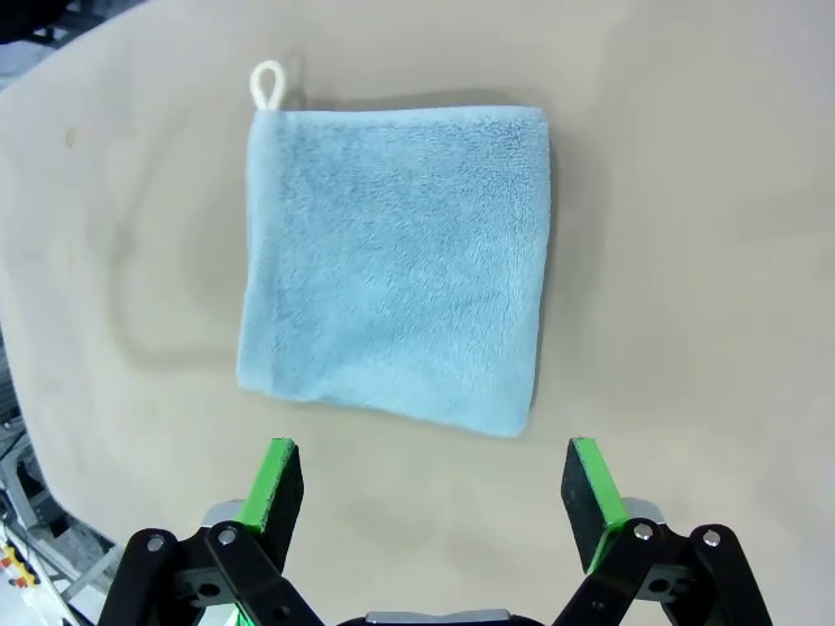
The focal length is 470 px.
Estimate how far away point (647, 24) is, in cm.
19.0
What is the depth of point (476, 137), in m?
0.23
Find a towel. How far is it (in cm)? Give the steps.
Location: (398, 262)
Opposite edges: (361, 407), (413, 109)
Span in pixels = √((413 - 361)² + (407 - 109)²) = 303 px
Real span ≈ 17.7 cm
Depth = focal length × real span / span in pixels = 470 × 17.7 / 303 = 27.5 cm
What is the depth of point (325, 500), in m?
0.34
